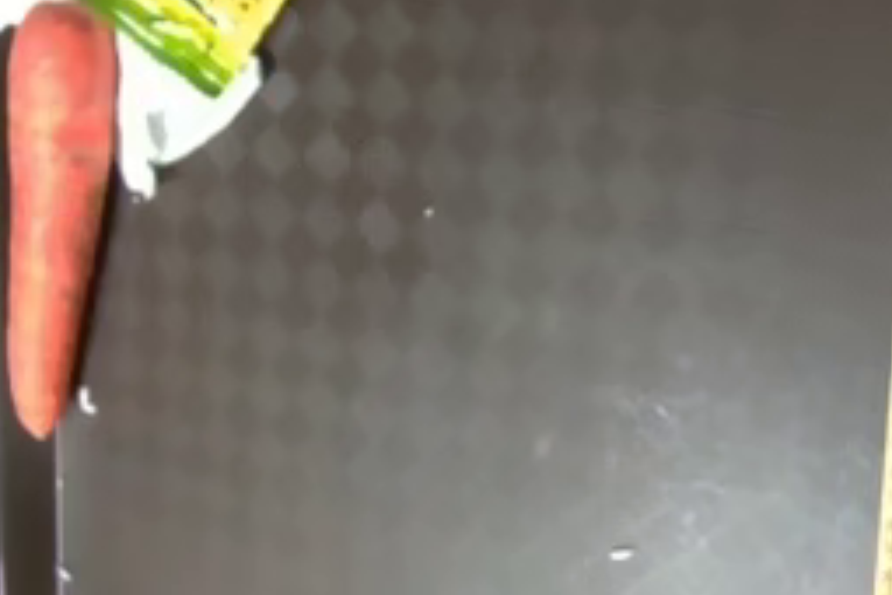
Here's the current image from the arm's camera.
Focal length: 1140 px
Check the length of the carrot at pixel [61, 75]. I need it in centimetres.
Around 12.5 cm long.
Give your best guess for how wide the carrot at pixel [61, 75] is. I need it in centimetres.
My estimate is 2.5 cm.
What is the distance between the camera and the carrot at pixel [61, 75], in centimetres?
Roughly 31.5 cm from the viewpoint.
